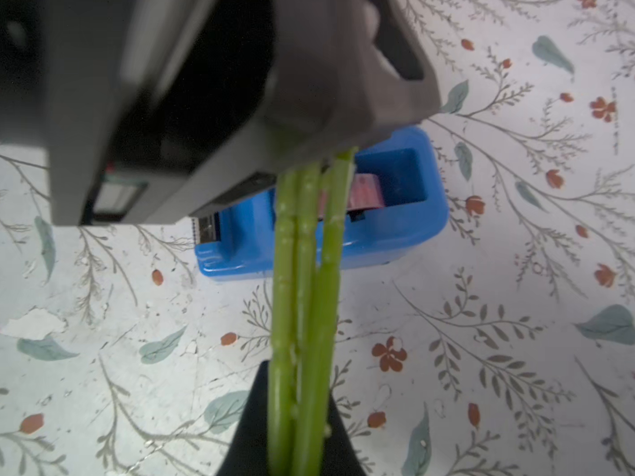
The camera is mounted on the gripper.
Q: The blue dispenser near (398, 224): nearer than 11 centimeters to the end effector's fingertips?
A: yes
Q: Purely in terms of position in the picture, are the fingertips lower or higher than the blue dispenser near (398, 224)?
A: lower
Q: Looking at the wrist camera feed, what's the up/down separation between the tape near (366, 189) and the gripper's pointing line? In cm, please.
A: up 3.7 centimeters
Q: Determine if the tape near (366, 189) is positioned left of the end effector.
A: no
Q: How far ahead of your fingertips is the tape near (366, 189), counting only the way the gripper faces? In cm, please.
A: 5.5 centimeters
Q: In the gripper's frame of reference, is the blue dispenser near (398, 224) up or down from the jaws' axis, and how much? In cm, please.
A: up 2.7 centimeters
